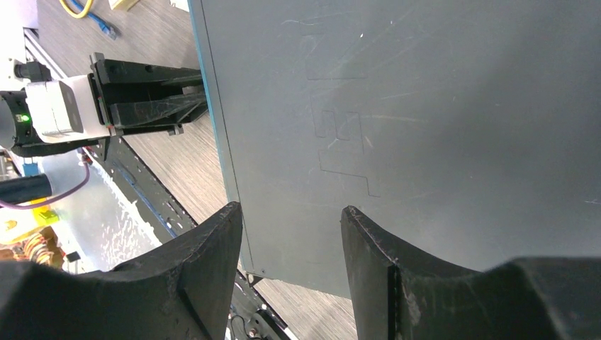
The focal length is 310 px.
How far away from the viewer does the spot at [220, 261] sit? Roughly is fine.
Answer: 0.11m
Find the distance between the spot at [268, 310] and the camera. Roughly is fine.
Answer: 0.39m
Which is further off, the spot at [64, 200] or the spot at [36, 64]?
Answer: the spot at [64, 200]
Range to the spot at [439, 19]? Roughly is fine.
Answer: 0.17m
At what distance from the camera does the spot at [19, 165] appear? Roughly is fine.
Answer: 1.05m
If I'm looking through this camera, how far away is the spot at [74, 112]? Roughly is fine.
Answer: 0.27m
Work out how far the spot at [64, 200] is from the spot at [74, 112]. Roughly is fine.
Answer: 0.70m
